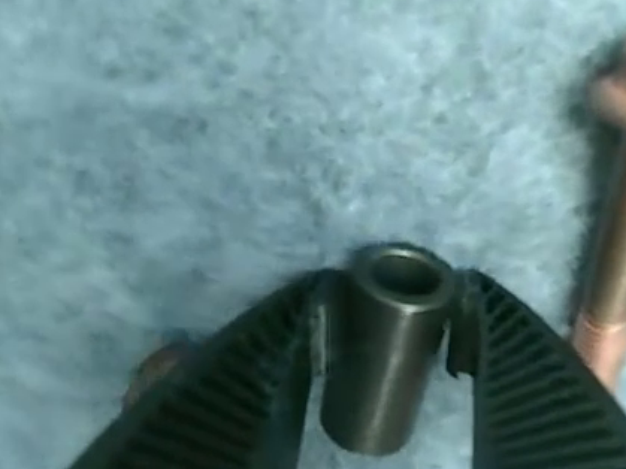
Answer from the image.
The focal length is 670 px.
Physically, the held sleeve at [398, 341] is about 38 mm in length.
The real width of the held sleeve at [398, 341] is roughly 20 mm.
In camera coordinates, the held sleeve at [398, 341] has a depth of 107 mm.
